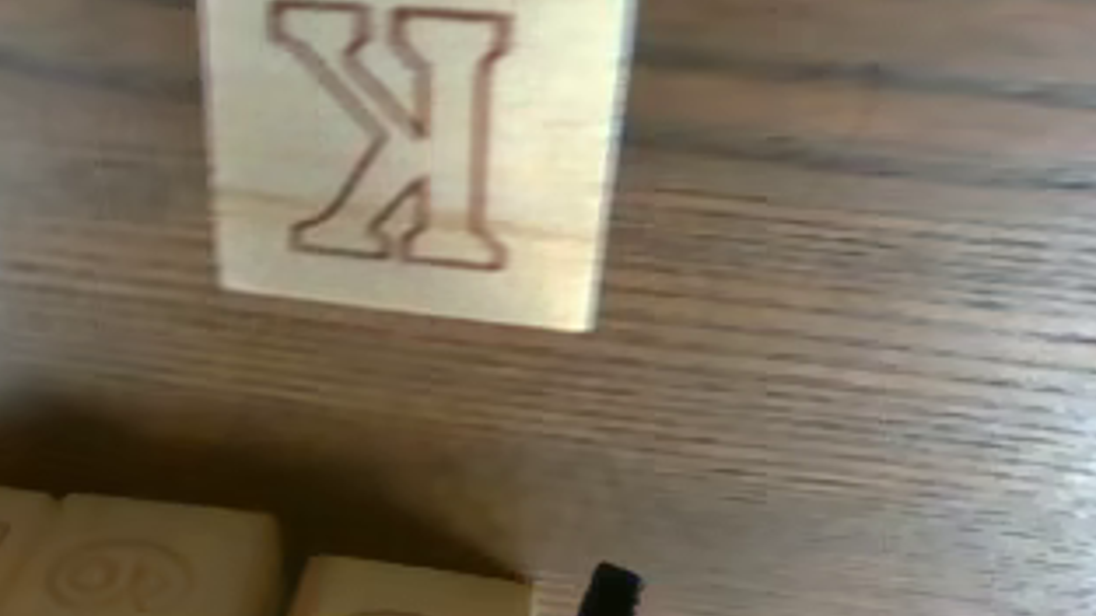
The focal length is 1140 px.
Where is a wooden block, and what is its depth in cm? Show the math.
Pixel: (418, 57)
Endpoints: (206, 66), (616, 117)
Size in pixels = √((616 − 206)² + (117 − 66)²) = 413 px
Physical size ≈ 3.0 cm
Distance = focal length × physical size / size in pixels = 1140 × 3.0 / 413 = 8.3 cm
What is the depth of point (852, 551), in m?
0.137
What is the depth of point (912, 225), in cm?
11.4
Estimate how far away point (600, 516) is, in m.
0.141
